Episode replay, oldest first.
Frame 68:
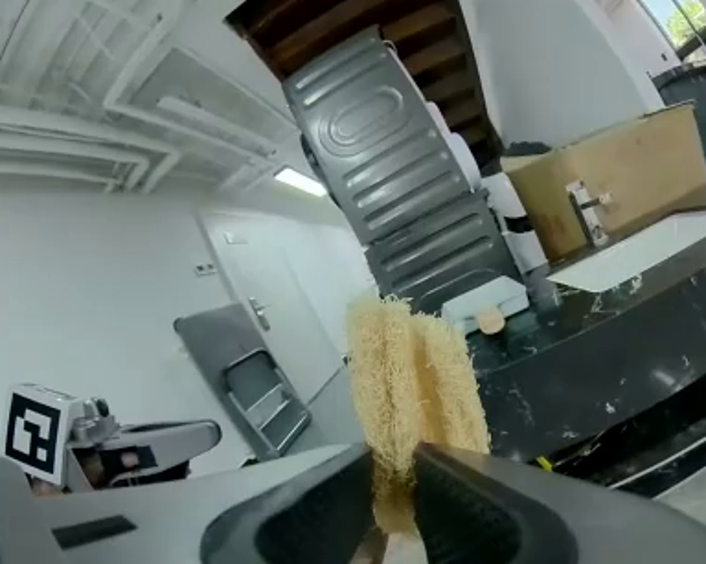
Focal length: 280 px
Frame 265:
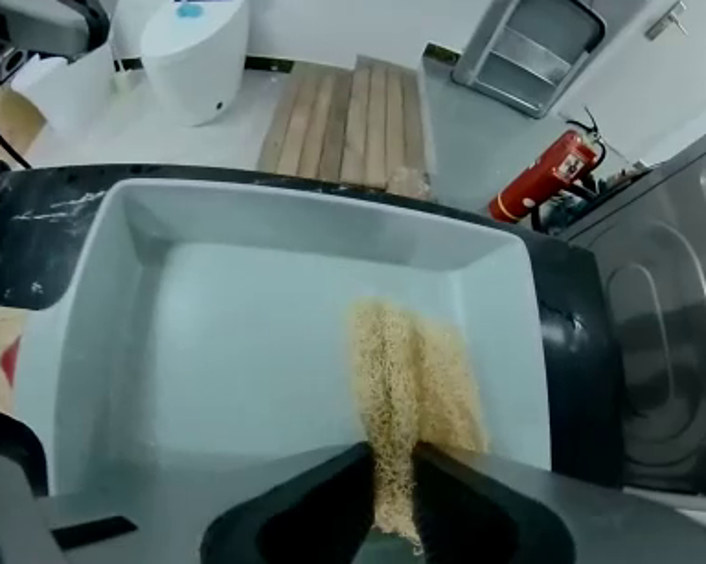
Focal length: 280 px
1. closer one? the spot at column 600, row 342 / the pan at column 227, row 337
The pan at column 227, row 337.
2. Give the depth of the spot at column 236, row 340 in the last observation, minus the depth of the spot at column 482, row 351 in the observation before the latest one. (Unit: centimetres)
-23.2 centimeters.
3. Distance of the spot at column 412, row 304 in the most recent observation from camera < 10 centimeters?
No.
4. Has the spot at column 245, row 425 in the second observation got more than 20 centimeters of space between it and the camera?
No.
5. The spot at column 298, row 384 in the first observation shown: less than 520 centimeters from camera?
Yes.
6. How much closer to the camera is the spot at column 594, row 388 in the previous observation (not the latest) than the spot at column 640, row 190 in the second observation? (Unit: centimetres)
7.7 centimeters.
